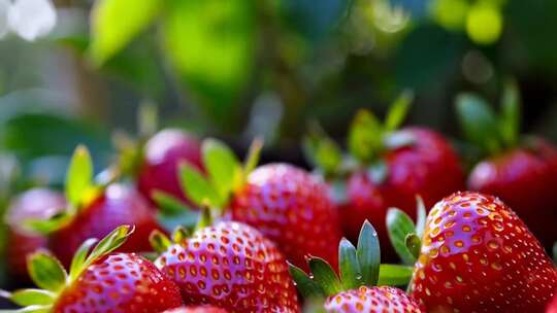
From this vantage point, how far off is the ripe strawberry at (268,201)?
Roughly 38.1 cm
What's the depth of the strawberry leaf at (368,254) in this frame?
Roughly 31.8 cm
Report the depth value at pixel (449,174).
Roughly 43.2 cm
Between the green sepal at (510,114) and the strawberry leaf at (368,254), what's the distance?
Roughly 13.1 cm
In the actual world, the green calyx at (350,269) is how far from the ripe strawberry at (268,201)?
Roughly 7.0 cm
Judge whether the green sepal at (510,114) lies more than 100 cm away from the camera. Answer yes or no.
No
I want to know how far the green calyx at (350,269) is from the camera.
Roughly 31.5 cm
